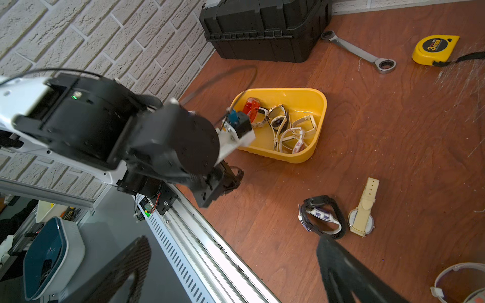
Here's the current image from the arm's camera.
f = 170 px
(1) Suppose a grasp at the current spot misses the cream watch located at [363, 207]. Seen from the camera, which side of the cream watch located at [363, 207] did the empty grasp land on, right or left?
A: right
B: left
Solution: B
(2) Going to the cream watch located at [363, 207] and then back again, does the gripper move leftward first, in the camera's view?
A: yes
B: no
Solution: B
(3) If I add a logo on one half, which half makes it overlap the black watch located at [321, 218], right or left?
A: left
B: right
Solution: B
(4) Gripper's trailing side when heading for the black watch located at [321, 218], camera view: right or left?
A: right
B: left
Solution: B
